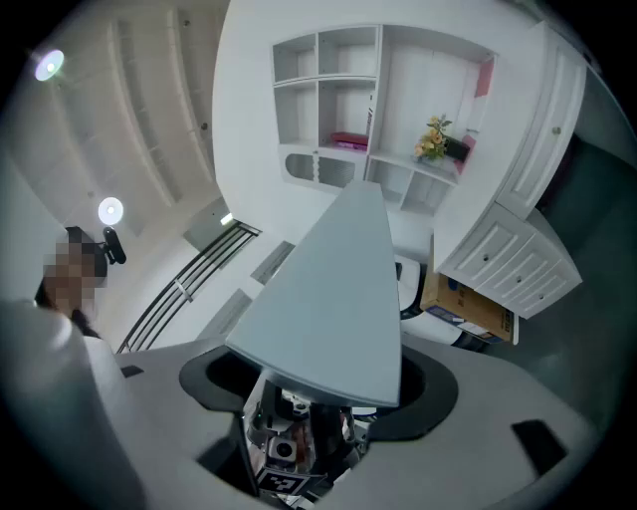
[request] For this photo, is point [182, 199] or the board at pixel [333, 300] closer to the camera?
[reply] Comparing point [182, 199] with the board at pixel [333, 300], the nearer to the camera is the board at pixel [333, 300].
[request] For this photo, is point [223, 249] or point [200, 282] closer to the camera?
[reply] Comparing point [223, 249] with point [200, 282], the nearer to the camera is point [200, 282].
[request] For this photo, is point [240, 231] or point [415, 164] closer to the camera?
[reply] Comparing point [240, 231] with point [415, 164], the nearer to the camera is point [415, 164].
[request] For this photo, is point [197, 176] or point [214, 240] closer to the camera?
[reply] Comparing point [197, 176] with point [214, 240], the nearer to the camera is point [214, 240].
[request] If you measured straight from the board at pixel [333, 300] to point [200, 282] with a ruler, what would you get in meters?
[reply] distance from the board at pixel [333, 300] to point [200, 282] is roughly 3.13 meters
